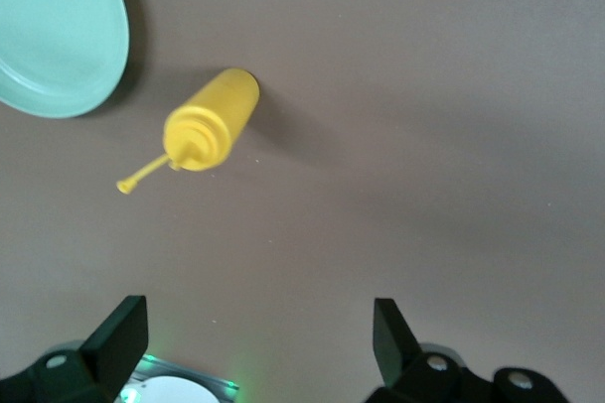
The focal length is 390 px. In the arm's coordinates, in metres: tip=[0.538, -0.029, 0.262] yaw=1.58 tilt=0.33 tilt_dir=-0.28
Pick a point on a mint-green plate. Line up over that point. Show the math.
Mint-green plate: pixel (50, 20)
Where the gripper would land: (300, 119)
Gap right in the image ≈ -0.251 m
Gap up in the image ≈ 0.098 m
Image right, in the arm's axes = (cos(yaw), sin(yaw)) = (cos(1.58), sin(1.58)) = (-0.009, 1.000)
Image up, in the arm's axes = (-sin(yaw), cos(yaw)) = (-1.000, -0.009)
Move = gap right · image right + gap up · image up = -0.251 · (-0.009, 1.000) + 0.098 · (-1.000, -0.009) = (-0.096, -0.252) m
Target = tip + move = (0.538, -0.029) + (-0.096, -0.252) = (0.442, -0.281) m
Distance to move = √((-0.096)² + (-0.252)²) = 0.270 m
Lined up to begin with (within 0.02 m)? 0.270 ≥ 0.02, so no
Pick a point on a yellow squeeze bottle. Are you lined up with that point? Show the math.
Yellow squeeze bottle: pixel (202, 130)
Where the gripper would land: (300, 119)
Gap right in the image ≈ -0.057 m
Gap up in the image ≈ 0.038 m (measured in the arm's xy plane; from this camera angle, the point appears below the landing spot)
Image right, in the arm's axes = (cos(yaw), sin(yaw)) = (cos(1.58), sin(1.58)) = (-0.009, 1.000)
Image up, in the arm's axes = (-sin(yaw), cos(yaw)) = (-1.000, -0.009)
Move = gap right · image right + gap up · image up = -0.057 · (-0.009, 1.000) + 0.038 · (-1.000, -0.009) = (-0.037, -0.057) m
Target = tip + move = (0.538, -0.029) + (-0.037, -0.057) = (0.501, -0.086) m
Distance to move = √((-0.037)² + (-0.057)²) = 0.068 m
Lined up (within 0.02 m)? 0.068 ≥ 0.02, so no
